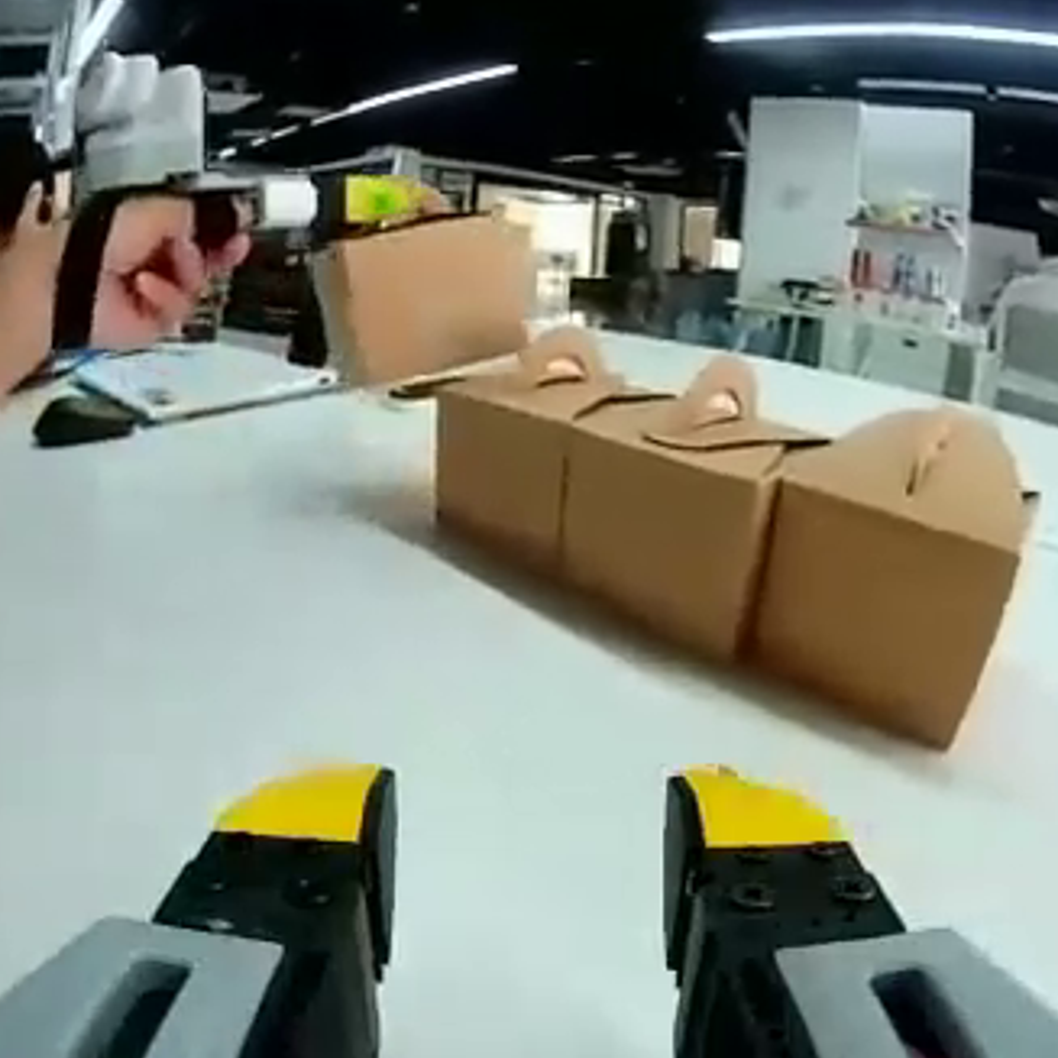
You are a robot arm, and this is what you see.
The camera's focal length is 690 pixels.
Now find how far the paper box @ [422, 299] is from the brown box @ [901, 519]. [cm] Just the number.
26.4
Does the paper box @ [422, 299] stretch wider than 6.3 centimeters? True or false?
true
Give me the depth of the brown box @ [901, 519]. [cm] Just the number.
21.1
